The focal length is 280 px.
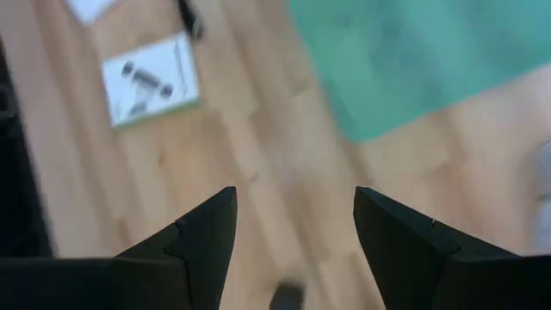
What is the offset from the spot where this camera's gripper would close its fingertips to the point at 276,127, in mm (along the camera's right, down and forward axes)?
(-7, -47, 206)

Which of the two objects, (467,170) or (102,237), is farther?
(102,237)

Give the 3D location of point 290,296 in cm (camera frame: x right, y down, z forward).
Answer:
(1.6, 13.9, 27.1)

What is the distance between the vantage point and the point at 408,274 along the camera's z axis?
73 millimetres

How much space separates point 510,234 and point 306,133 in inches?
8.64

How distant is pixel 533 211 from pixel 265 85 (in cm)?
29.3

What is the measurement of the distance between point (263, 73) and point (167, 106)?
0.387 feet

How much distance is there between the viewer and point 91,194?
356mm

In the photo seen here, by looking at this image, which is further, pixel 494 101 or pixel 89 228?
pixel 89 228

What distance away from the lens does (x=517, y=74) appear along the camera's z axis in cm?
27.2

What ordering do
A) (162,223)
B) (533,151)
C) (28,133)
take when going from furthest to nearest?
(28,133) → (162,223) → (533,151)

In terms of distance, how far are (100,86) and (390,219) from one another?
15.75 inches

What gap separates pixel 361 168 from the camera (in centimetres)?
29.5

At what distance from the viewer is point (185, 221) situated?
0.075m

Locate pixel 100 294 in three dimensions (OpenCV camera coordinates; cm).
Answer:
(-2.2, 1.8, 3.5)

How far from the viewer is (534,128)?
0.874ft

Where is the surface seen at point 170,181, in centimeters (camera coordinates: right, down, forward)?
(-12.4, 3.4, 33.6)

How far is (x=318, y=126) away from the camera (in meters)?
0.307

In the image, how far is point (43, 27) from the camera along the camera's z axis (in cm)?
38.9

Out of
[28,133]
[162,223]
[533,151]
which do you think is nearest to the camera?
[533,151]

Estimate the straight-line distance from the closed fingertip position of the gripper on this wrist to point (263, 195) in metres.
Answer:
0.207

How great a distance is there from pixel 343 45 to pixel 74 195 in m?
0.381

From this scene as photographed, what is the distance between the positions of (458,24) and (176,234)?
34.2cm

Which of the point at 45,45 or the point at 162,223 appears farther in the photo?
the point at 45,45

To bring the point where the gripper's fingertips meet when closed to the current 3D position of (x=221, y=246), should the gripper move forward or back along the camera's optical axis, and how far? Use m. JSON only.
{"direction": "back", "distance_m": 0.027}

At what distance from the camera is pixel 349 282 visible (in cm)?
28.9

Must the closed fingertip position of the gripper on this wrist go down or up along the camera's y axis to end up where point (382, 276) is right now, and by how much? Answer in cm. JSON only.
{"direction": "down", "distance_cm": 2.0}
